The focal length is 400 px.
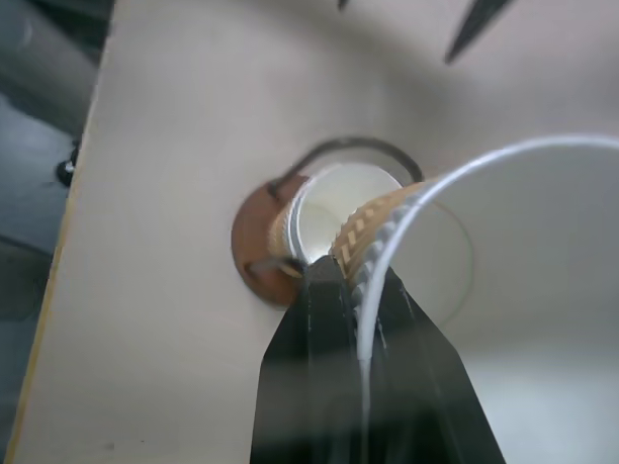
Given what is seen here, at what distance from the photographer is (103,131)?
11.10 inches

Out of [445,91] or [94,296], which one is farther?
[445,91]

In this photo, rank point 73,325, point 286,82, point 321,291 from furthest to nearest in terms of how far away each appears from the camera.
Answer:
point 286,82, point 73,325, point 321,291

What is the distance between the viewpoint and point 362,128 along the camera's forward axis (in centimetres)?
34.8

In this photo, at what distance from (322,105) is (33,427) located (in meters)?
0.309

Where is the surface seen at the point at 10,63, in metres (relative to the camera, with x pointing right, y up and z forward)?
(-0.286, 0.162, 0.376)

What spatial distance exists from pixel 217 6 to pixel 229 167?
0.440 ft

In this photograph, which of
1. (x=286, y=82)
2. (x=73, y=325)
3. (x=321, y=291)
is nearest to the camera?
(x=321, y=291)

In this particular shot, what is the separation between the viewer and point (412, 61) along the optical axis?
0.376 metres

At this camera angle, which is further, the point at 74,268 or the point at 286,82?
the point at 286,82

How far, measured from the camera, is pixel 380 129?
1.162 ft

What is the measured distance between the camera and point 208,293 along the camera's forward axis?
0.291 m

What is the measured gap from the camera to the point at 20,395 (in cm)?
25.0

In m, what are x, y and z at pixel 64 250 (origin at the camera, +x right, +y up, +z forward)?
(-0.165, -0.012, 0.265)

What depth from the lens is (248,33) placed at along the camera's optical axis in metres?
0.325

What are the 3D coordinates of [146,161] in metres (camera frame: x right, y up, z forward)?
(-0.119, 0.051, 0.289)

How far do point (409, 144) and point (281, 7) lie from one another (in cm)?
16.1

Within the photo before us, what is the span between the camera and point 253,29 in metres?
0.327

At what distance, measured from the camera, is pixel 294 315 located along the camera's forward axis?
69mm

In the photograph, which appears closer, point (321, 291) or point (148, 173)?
point (321, 291)

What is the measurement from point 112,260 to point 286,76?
0.198m

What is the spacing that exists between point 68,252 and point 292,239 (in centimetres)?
15.3
